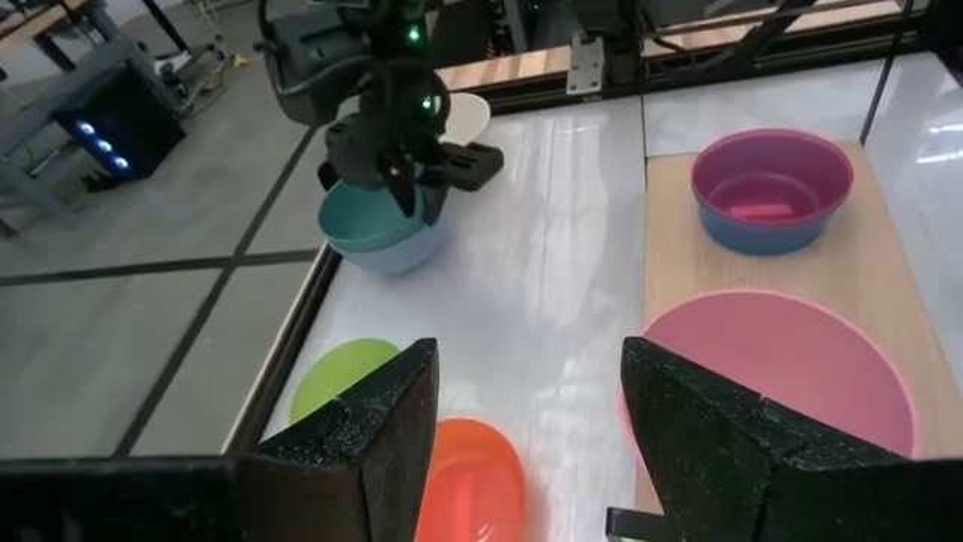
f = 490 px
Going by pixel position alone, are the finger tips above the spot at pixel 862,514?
Yes.
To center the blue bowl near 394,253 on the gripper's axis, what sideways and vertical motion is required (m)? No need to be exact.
0.11 m to the left; 0.10 m down.
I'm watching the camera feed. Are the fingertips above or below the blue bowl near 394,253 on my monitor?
Below.
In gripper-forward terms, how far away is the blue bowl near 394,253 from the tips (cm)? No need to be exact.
39 cm.
